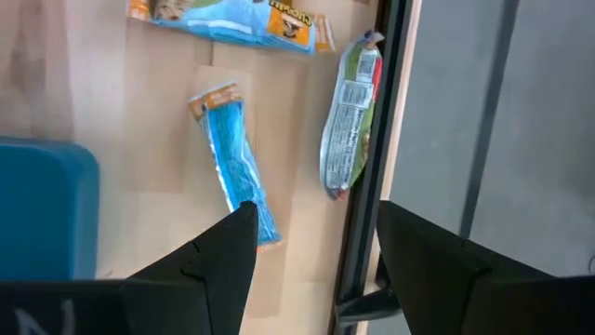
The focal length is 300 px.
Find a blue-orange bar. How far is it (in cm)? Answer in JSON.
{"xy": [232, 21], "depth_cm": 20.0}
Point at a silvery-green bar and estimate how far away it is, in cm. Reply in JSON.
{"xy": [350, 117], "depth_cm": 24.0}
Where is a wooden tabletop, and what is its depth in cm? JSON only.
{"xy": [139, 111], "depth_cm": 21.9}
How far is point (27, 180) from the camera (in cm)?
14.6
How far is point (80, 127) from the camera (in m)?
0.210
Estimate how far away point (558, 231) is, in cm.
143.4
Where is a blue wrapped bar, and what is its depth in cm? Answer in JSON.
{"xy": [235, 159], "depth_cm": 21.3}
